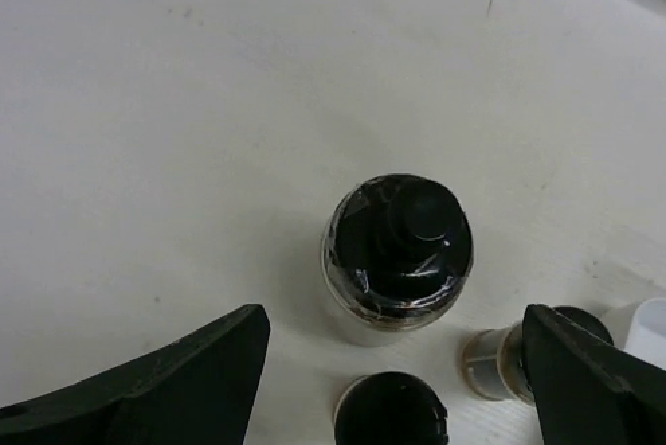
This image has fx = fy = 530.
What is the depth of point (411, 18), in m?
0.350
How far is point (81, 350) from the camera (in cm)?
27.1
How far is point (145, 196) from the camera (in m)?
0.294
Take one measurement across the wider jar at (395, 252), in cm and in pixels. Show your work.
Actual span ≈ 5.8 cm
Opposite edges: (321, 252), (473, 252)
Span in the image = 473 − 321 = 152 px
